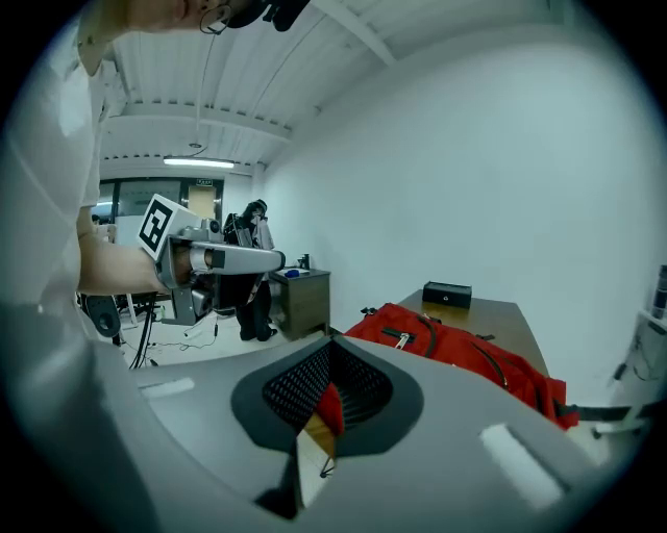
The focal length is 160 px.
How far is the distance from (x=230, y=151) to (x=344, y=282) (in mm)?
3360

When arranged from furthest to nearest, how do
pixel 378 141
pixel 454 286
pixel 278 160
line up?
pixel 278 160, pixel 378 141, pixel 454 286

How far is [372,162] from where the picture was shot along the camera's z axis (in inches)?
44.33

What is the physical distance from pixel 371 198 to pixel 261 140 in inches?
98.78

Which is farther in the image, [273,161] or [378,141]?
[273,161]

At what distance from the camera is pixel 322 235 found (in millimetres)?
1683

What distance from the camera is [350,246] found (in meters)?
1.402

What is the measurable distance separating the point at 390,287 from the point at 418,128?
3.839 feet

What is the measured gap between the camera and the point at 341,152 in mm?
1351

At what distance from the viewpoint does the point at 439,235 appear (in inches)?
33.52

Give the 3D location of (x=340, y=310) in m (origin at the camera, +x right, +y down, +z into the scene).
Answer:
(0.057, 0.493, 1.581)

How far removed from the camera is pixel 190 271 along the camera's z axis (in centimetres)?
14.7

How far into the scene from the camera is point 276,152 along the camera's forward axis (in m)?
2.482

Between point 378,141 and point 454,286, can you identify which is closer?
point 454,286

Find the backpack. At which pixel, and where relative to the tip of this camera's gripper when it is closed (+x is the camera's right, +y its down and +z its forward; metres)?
[459, 350], offset (0.228, 0.103, 0.110)

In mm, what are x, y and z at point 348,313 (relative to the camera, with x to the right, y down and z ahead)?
(135, 498, 1495)

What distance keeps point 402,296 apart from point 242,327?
5.342 ft

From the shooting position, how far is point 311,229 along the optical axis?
1828mm
